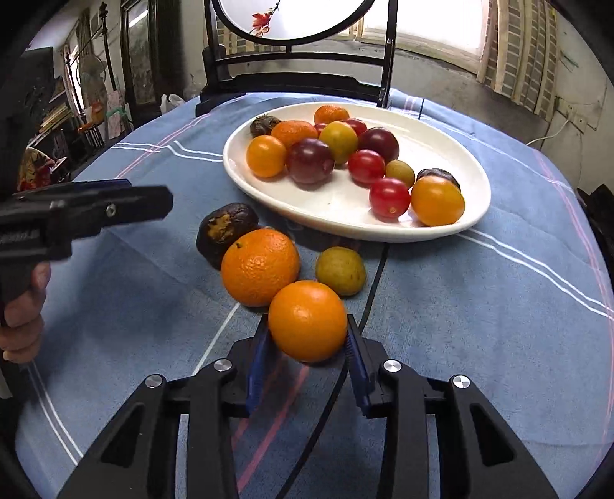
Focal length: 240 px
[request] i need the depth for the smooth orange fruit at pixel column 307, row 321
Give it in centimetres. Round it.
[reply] 10 cm.
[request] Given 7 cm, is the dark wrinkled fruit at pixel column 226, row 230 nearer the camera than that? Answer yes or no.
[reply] No.
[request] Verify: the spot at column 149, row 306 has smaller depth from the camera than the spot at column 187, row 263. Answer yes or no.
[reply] Yes.
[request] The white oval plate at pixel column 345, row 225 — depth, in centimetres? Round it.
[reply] 12 cm.
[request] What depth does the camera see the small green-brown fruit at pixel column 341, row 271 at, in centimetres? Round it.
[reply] 12 cm.
